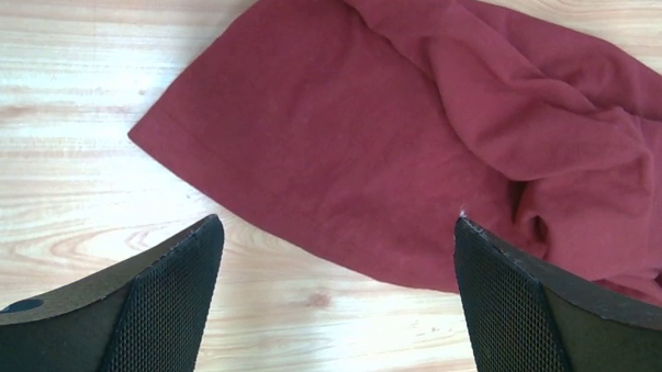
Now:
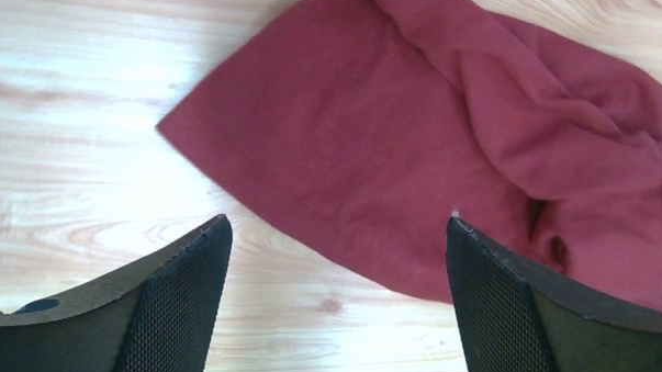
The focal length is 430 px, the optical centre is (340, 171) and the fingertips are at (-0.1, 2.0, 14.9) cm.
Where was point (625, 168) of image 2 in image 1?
[600, 144]
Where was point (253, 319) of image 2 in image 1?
[242, 319]
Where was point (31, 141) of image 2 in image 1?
[4, 156]
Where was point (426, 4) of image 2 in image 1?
out of view
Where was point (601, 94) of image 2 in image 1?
[574, 72]
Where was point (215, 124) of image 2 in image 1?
[188, 127]
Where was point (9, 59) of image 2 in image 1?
out of view
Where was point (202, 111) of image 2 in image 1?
[173, 115]
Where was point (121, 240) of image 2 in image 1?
[103, 249]
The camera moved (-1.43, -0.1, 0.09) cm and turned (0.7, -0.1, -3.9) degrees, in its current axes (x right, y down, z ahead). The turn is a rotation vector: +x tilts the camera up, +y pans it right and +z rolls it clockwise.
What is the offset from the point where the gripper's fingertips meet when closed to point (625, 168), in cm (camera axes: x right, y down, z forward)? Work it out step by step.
In image 1: (600, 144)
Lens distortion: small
With the camera's turn undone = (600, 144) rotated by (-0.7, 0.1, 3.9) degrees = (602, 167)
Parallax in x = 602 - 625 = -23 px
Pixels from centre = 602 - 340 = 262 px
Depth = (focal length · move right - pixels from centre · move ahead) / parallax = (430 · (-1.43) - 262 · 0.09) / (-23) = (-614.9 - 23.58) / (-23) = -638.48 / (-23) = 27.8 cm
Right of the camera ≈ 18.7 cm
Down from the camera ≈ -0.2 cm
From the fingertips = (right, down, depth) - fingertips = (18.7, -0.2, 27.8) - (-0.1, 2.0, 14.9) = (18.8, -2.2, 12.9) cm
Between the fingers? no
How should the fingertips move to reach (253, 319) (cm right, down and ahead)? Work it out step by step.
In image 1: (242, 319)
Lens distortion: small
With the camera's turn undone = (242, 319) rotated by (-0.7, 0.1, 3.9) degrees = (232, 318)
Parallax in x = 232 - 253 = -21 px
Pixels from centre = 232 - 340 = -108 px
Depth = (focal length · move right - pixels from centre · move ahead) / parallax = (430 · (-1.43) - (-108) · 0.09) / (-21) = (-614.9 - (-9.72)) / (-21) = -605.18 / (-21) = 28.8 cm
Right of the camera = (x - centre x) · depth / focal length = (253 - 340) · 28.8 / 430 = -5.8 cm
Down from the camera = (y - centre y) · depth / focal length = (319 - 171) · 28.8 / 430 = 9.9 cm
From the fingertips = (right, down, depth) - fingertips = (-5.8, 9.9, 28.8) - (-0.1, 2.0, 14.9) = (-5.7, 7.9, 13.9) cm
Between the fingers? no
